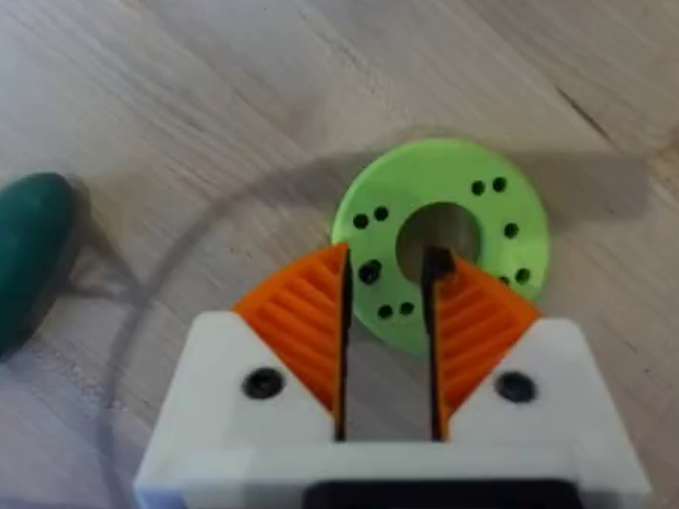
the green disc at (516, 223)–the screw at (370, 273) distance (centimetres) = 6
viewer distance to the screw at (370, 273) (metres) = 0.21
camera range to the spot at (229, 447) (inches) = 5
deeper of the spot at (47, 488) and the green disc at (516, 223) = spot at (47, 488)
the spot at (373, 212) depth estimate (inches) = 8
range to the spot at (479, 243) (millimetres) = 205
